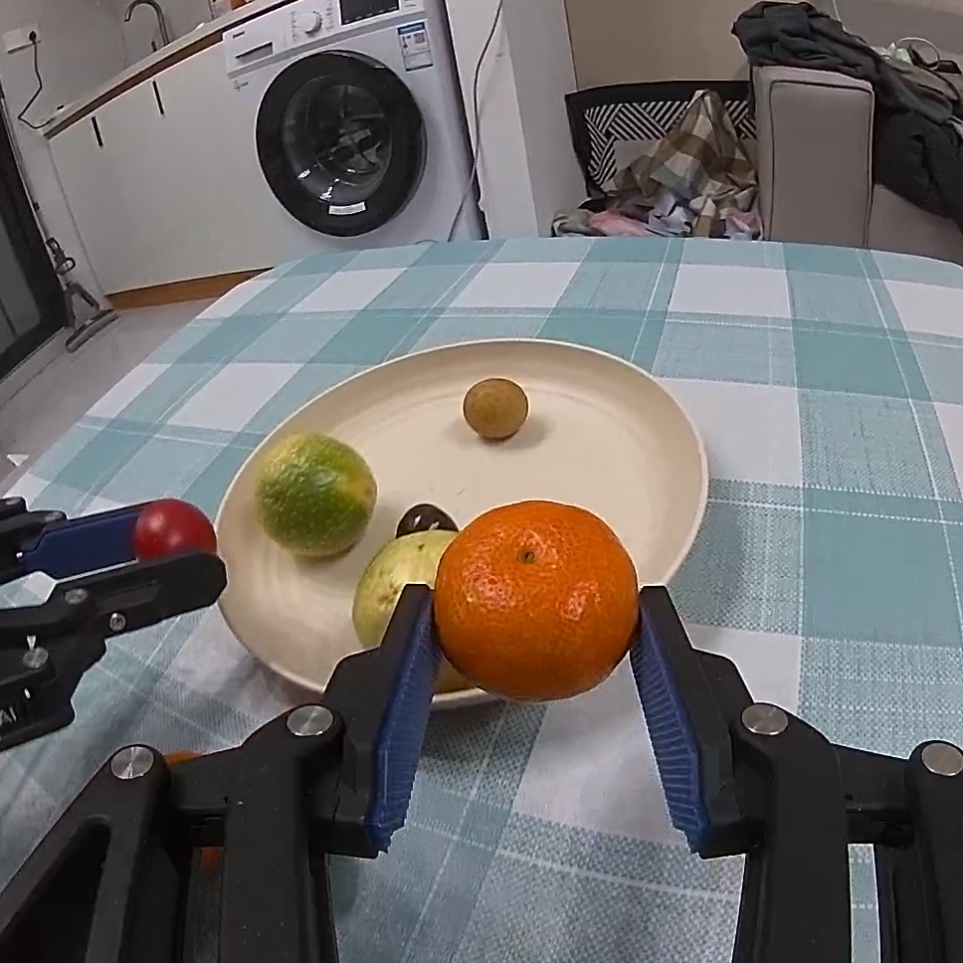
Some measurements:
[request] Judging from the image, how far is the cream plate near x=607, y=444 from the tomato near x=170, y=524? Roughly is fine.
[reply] roughly 18 cm
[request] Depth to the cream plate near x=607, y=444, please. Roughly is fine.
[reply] roughly 26 cm
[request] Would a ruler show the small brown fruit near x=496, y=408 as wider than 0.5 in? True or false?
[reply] true
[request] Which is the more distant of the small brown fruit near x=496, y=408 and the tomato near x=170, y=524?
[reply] the small brown fruit
